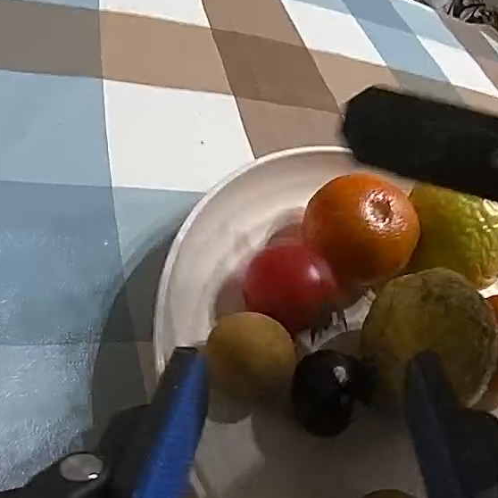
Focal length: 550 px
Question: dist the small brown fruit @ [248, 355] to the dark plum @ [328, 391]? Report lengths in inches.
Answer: Going straight from the small brown fruit @ [248, 355] to the dark plum @ [328, 391] covers 1.0 in.

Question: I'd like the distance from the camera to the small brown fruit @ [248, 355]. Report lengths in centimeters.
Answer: The small brown fruit @ [248, 355] has a depth from the camera of 15.1 cm.

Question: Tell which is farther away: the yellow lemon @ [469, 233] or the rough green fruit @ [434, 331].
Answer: Depth comparison of the yellow lemon @ [469, 233] and the rough green fruit @ [434, 331]: the farther is the yellow lemon.

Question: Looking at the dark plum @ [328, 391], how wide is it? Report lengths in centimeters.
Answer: In reality, the dark plum @ [328, 391] is 2.2 cm wide.

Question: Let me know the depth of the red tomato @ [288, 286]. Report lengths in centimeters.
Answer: From where the picture was taken, the red tomato @ [288, 286] is about 16.9 cm away.

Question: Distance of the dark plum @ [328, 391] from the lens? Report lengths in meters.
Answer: The z-distance from the camera to the dark plum @ [328, 391] is 0.154 m.

